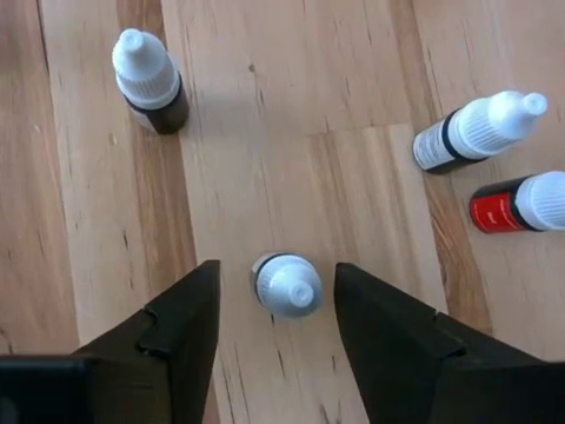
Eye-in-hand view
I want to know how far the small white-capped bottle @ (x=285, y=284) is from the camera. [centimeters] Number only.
9.6
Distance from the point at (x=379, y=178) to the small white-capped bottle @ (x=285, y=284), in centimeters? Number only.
7.1
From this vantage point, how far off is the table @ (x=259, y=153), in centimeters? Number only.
14.4
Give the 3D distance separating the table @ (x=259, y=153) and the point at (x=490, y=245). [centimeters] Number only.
9.5
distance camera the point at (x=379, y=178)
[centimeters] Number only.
14.9
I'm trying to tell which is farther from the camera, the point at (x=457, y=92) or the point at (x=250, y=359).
point at (x=457, y=92)
